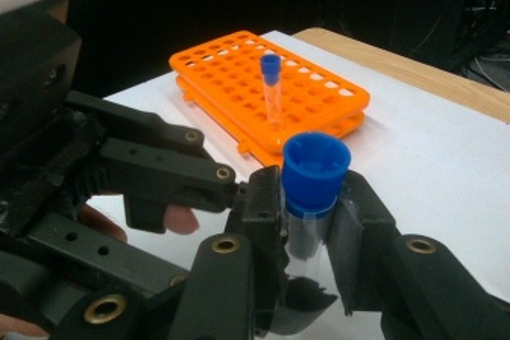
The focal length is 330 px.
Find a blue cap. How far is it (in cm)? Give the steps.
Pixel: (317, 158)
Endpoints: (283, 171), (343, 178)
Apparent size = √((343 - 283)² + (178 - 171)²) = 60 px
Physical size ≈ 1.5 cm
Depth = focal length · physical size / apparent size = 330 · 1.5 / 60 = 8.2 cm
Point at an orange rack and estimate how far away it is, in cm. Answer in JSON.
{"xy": [219, 81], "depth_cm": 37.5}
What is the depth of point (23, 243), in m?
0.094
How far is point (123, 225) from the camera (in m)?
0.295
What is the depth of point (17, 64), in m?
0.102
